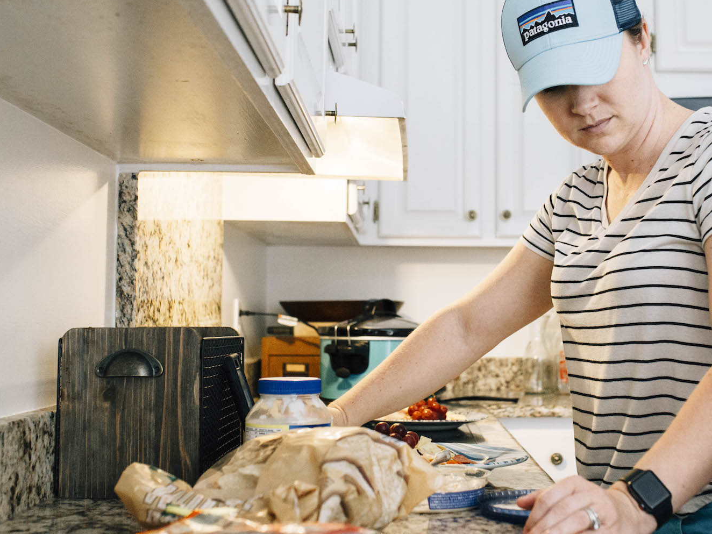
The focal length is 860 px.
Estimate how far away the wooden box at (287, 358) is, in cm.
251.4
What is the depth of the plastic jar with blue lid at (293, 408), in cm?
94.6
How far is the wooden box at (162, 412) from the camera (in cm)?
101.8
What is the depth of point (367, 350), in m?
2.361
